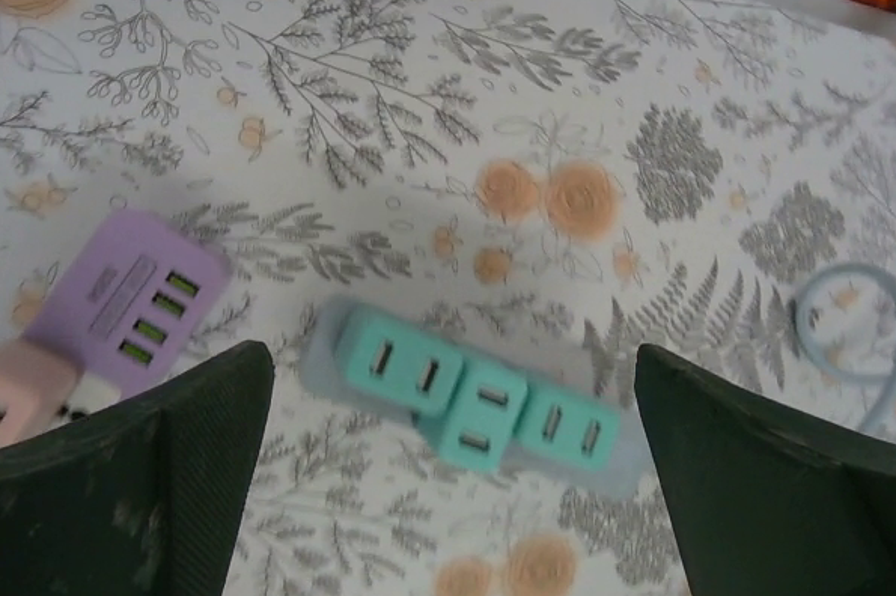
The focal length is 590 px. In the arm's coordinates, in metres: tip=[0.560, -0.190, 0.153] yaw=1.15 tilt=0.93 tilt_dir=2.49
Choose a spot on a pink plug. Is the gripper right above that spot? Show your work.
Pink plug: pixel (21, 383)
Where the gripper would land: (401, 336)
Gap right in the image ≈ -0.117 m
Gap up in the image ≈ -0.012 m
Image right, in the arm's axes = (cos(yaw), sin(yaw)) = (cos(1.15), sin(1.15)) = (0.408, 0.913)
Image up, in the arm's axes = (-sin(yaw), cos(yaw)) = (-0.913, 0.408)
Move = gap right · image right + gap up · image up = -0.117 · (0.408, 0.913) + (-0.012) · (-0.913, 0.408) = (-0.037, -0.112) m
New position = tip + move = (0.560, -0.190) + (-0.037, -0.112) = (0.523, -0.302) m
Distance to move = √((-0.037)² + (-0.112)²) = 0.118 m
Lined up (within 0.02 m)? 0.118 ≥ 0.02, so no
